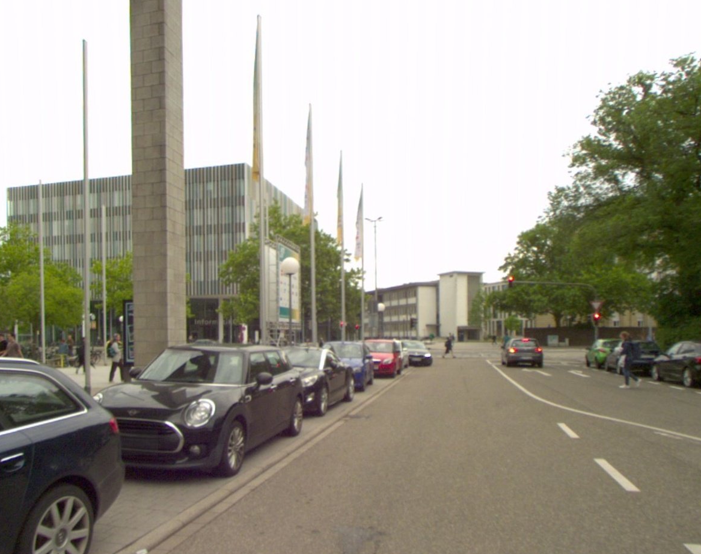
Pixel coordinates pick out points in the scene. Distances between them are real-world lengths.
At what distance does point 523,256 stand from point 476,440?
73.0m

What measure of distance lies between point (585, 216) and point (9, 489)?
3212 centimetres

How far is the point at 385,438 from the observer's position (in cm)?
911

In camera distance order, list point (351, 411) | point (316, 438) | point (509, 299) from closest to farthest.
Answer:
point (316, 438), point (351, 411), point (509, 299)

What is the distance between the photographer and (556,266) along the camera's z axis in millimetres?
71521

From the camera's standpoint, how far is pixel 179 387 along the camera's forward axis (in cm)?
762

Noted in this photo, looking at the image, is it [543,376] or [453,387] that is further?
[543,376]

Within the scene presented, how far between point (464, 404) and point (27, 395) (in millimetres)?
11628

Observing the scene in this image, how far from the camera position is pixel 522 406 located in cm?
1292

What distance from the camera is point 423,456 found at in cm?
762

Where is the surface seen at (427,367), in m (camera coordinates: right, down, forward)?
(4.15, 5.12, 30.75)

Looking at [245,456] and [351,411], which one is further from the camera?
[351,411]

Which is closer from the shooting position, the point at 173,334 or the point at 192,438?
the point at 192,438

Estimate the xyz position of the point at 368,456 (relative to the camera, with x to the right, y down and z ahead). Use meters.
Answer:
(0.21, 2.58, 7.63)

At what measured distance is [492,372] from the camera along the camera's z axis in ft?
80.3

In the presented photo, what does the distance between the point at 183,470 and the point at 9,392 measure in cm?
248

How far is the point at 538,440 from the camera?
29.0ft

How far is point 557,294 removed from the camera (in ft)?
217

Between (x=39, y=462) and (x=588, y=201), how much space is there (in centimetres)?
3354

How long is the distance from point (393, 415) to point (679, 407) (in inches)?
263

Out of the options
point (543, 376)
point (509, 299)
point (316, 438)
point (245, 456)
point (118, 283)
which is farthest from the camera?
point (509, 299)

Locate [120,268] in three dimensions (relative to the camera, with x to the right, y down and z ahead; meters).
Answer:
(-20.07, -0.66, 46.09)

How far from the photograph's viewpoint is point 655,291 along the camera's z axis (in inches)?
1147
